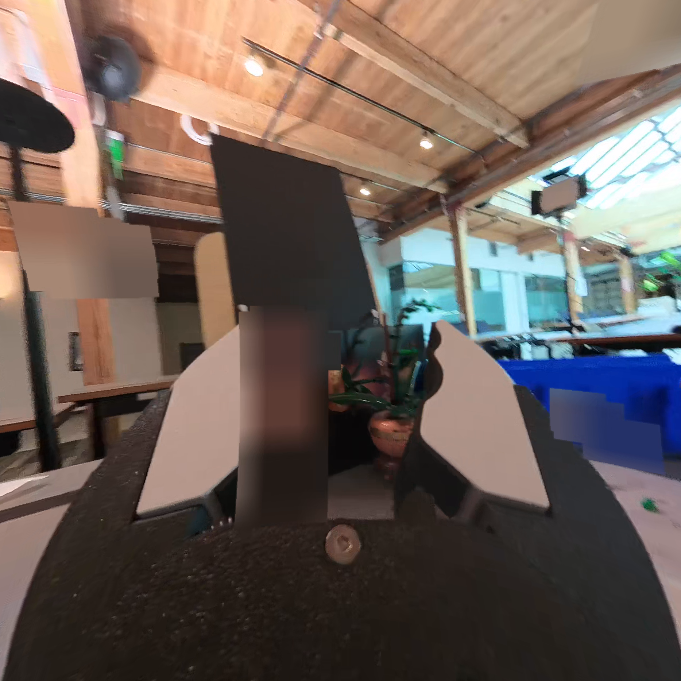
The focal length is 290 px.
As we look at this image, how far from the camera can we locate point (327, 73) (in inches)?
111.29

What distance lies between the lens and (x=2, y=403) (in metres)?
4.569

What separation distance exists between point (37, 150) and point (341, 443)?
6.327 feet

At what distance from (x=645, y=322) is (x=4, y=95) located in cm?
342.5

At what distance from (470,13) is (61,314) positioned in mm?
6615

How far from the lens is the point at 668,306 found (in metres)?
4.637

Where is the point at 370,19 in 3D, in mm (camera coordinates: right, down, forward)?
(238, -2555, 2341)

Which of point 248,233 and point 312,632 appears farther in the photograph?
point 248,233

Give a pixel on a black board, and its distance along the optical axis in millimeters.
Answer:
[289, 233], 554 millimeters

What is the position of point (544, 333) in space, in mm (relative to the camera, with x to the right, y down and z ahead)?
(2762, -93, 3946)

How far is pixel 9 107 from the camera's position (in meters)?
1.136

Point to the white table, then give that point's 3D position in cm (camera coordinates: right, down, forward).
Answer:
(357, 494), at (1.8, 17.1, 32.4)

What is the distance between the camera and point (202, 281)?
1.473 ft

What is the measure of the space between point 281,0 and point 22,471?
3.950m

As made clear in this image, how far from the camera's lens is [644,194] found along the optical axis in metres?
4.640

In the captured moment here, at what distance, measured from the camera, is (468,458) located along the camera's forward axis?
6.7 cm

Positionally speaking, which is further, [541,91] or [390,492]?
[541,91]

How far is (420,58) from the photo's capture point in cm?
265.4
